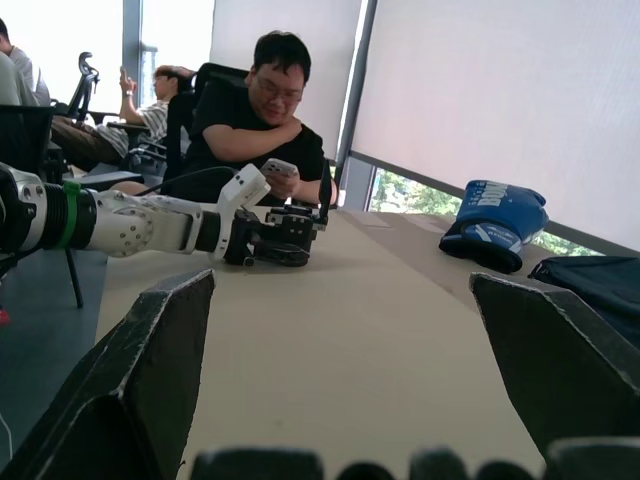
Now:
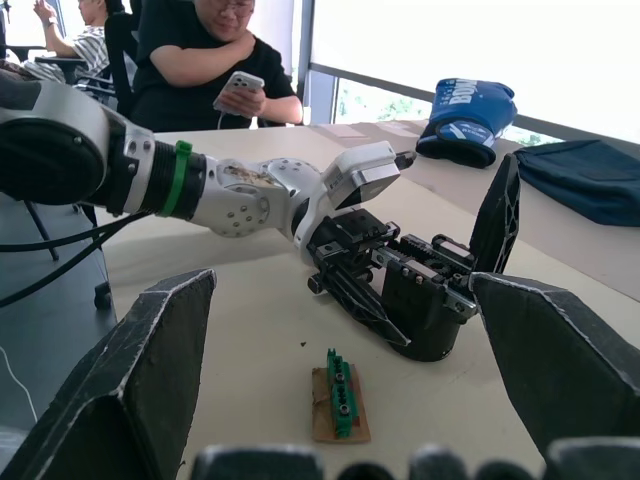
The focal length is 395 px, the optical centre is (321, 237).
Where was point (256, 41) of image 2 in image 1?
[301, 126]
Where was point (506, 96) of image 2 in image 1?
[537, 203]
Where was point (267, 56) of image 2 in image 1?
[310, 140]
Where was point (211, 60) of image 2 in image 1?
[257, 140]
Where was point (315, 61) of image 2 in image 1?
[355, 149]
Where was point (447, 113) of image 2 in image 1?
[474, 214]
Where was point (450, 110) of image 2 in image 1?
[477, 211]
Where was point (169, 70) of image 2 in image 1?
[217, 146]
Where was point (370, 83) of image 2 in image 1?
[406, 175]
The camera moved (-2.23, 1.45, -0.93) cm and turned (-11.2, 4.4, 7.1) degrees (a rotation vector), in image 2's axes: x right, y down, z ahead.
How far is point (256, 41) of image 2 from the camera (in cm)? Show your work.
Same point in image 1: (301, 126)
Lens distortion: small
Without the rotation = (301, 126) rotated by (11.2, -4.4, -7.1) degrees = (248, 41)
Parallax in x = 248 − 256 = -8 px, too small to triangulate
Depth ≈ 121.1 cm
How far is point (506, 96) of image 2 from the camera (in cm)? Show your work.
Same point in image 1: (537, 203)
Lens distortion: small
Without the rotation = (537, 203) rotated by (11.2, -4.4, -7.1) degrees = (497, 101)
Parallax in x = 497 − 506 = -9 px, too small to triangulate
Depth ≈ 75.9 cm
